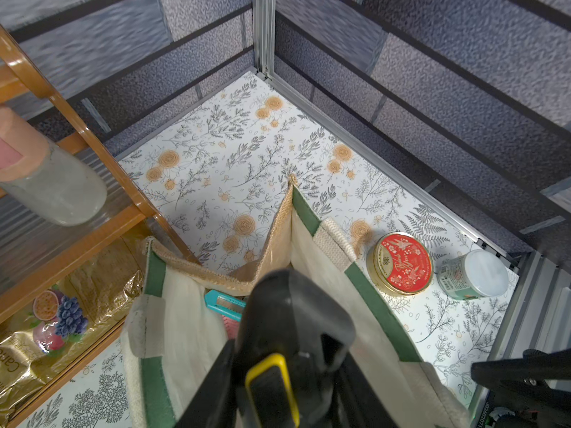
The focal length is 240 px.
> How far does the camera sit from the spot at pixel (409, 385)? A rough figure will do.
19 cm
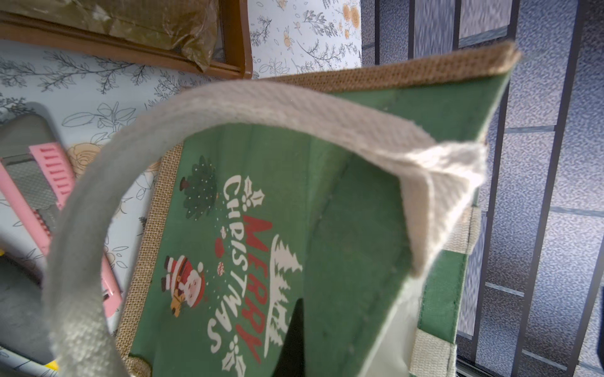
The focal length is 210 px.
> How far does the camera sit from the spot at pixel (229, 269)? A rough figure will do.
14 cm
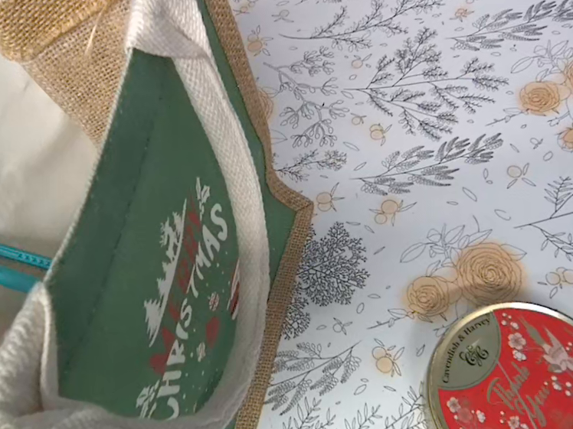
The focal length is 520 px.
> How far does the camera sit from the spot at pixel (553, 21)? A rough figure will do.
46 cm
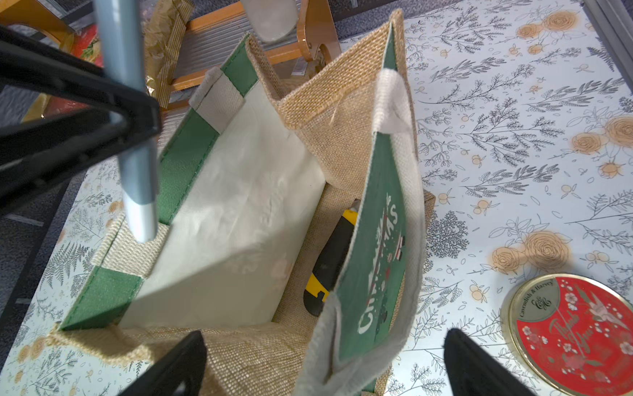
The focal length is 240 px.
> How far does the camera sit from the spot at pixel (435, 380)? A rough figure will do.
26 cm
